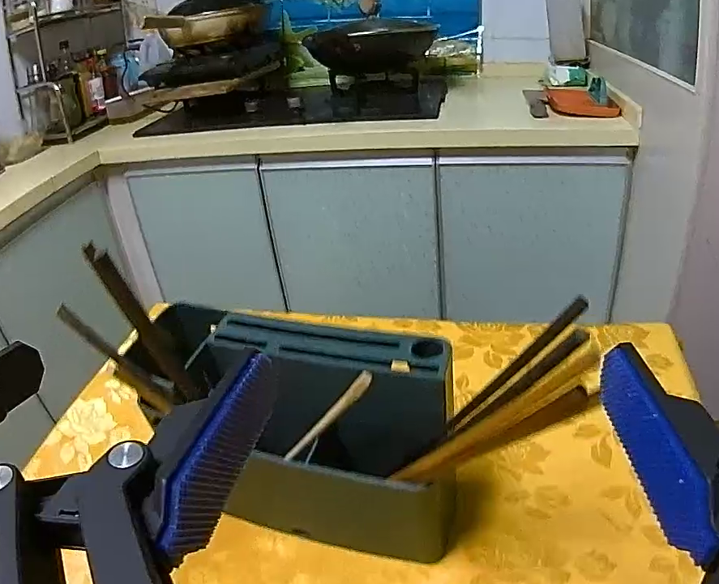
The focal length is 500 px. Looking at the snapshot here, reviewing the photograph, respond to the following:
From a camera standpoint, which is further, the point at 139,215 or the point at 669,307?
the point at 139,215

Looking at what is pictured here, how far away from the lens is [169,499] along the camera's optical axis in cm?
7.9

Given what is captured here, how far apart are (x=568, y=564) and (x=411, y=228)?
2.540ft

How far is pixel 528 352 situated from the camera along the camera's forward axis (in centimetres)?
23.0

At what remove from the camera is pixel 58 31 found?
44.56 inches

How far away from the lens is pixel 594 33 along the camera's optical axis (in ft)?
3.557

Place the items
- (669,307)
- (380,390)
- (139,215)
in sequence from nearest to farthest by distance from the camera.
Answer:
1. (380,390)
2. (669,307)
3. (139,215)

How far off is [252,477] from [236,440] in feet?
0.786

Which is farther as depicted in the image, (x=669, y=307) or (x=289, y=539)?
(x=669, y=307)

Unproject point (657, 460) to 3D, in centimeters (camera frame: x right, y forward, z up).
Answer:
(5.6, 8.1, -3.5)

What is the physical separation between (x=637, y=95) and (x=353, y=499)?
860 mm

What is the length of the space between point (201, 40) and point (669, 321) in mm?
1162

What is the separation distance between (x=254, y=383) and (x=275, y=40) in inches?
54.67

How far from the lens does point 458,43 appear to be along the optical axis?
1.261 meters

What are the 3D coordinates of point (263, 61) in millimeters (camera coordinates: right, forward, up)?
(-267, 1180, 584)

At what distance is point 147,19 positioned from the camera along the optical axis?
846mm

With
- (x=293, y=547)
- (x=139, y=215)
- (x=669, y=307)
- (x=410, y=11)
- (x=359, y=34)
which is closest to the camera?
(x=293, y=547)

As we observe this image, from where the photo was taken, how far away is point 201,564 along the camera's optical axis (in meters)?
0.341

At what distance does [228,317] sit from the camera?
337mm

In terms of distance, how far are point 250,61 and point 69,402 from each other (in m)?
0.919

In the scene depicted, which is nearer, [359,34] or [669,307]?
[669,307]

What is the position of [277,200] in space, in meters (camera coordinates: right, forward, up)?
(-0.174, 1.025, 0.187)

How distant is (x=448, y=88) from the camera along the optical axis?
115.9cm
